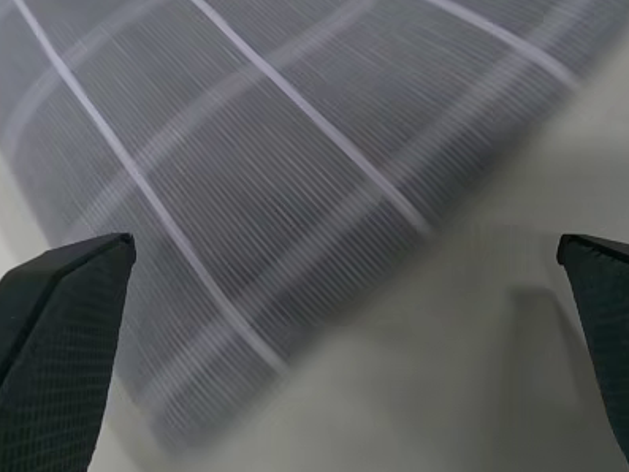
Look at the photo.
(1) Guess how far point (471, 186) is from the lens. I need it in cm.
Solution: 11.4 centimeters
(2) Say the depth of point (425, 98). I need it in cm.
Solution: 12.2 centimeters
(3) Report the depth difference of point (127, 46) with respect to point (285, 208). I need it in cm.
Solution: 3.1 centimeters
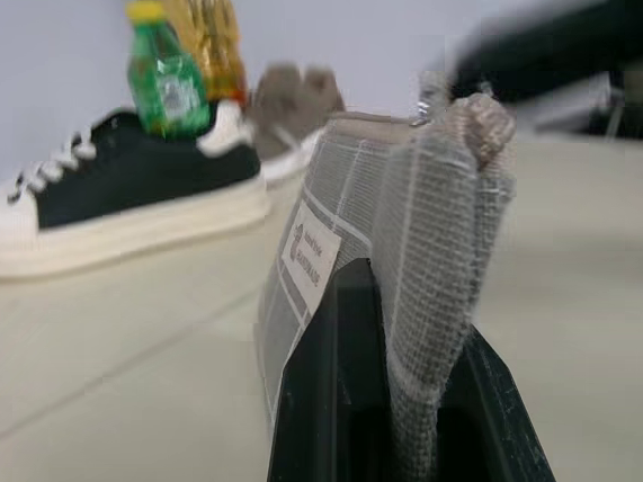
(4) Guess how far point (409, 264) is from the lens. I need it in cm.
Solution: 6.1 centimeters
(5) Say the depth of point (305, 246). I need it in cm.
Solution: 15.3 centimeters
(6) Report the depth difference of point (214, 20) with respect to point (110, 239). I need it in cm.
Solution: 17.9 centimeters
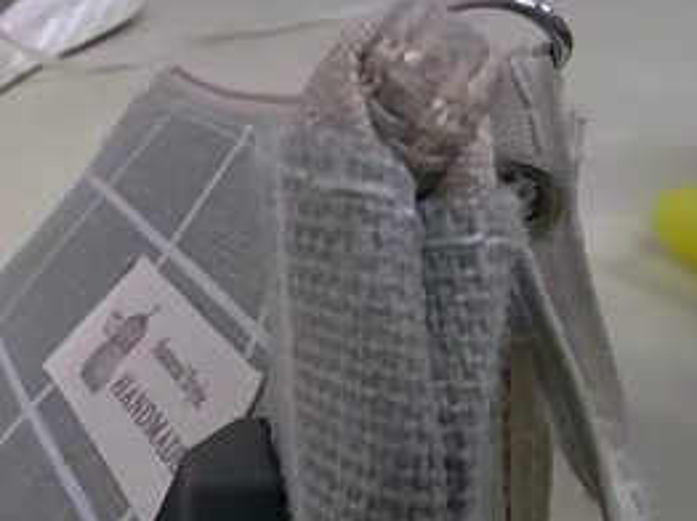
(7) Guess how far point (461, 410) is from the lens. I need it in cm.
Solution: 5.9 centimeters
(8) Say the depth of point (570, 248). I need it in cm.
Solution: 9.9 centimeters
(9) Report the depth difference of point (621, 227) with respect to point (315, 426). I need it in cm.
Solution: 27.1 centimeters
